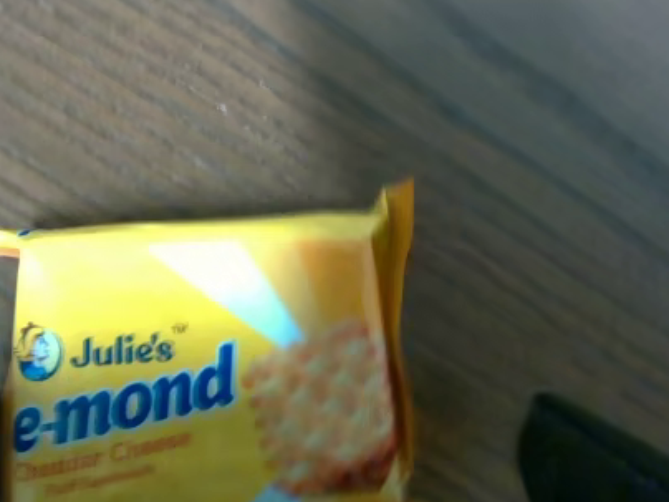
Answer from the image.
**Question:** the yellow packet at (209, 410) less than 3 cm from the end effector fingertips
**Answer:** Yes

